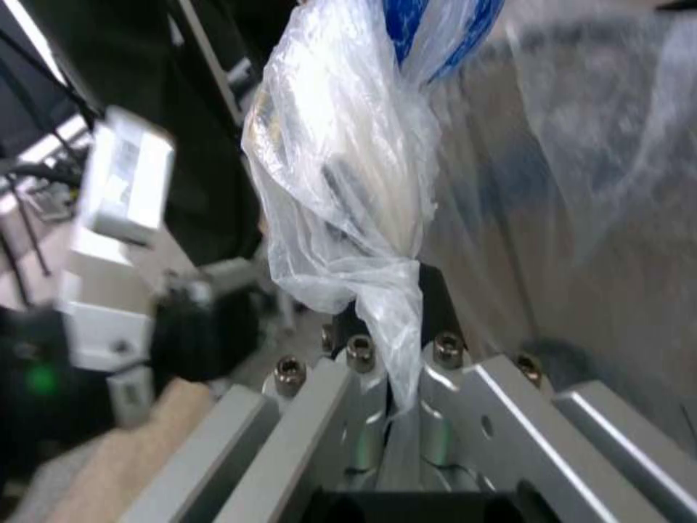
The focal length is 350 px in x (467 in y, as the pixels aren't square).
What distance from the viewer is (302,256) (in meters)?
0.115
